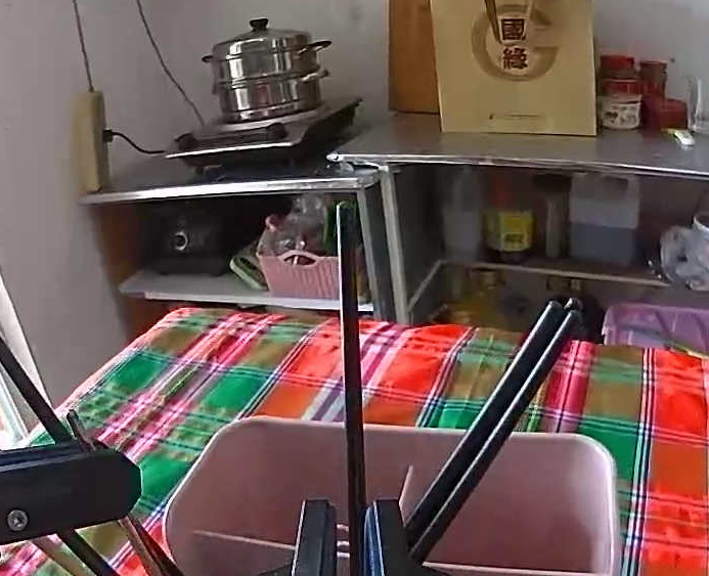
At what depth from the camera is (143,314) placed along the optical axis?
159.1 cm

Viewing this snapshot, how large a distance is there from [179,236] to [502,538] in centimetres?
136.8

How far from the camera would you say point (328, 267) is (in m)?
1.237

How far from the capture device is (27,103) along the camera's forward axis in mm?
1208

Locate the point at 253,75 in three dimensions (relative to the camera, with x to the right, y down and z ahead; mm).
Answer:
(-211, -455, 1276)

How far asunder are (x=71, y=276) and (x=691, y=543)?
1.390 m

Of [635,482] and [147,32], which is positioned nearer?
[635,482]

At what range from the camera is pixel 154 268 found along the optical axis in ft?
5.042

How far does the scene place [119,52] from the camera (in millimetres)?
1417

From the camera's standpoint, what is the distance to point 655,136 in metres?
1.128

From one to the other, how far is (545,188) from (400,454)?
48.70 inches

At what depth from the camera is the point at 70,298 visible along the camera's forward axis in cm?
138.5

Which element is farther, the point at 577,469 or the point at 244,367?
the point at 244,367

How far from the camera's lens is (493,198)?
1.398m

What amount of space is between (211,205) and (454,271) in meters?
0.601

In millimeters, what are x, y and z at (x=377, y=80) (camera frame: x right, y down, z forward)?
(57, -520, 1516)

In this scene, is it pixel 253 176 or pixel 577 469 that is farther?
pixel 253 176
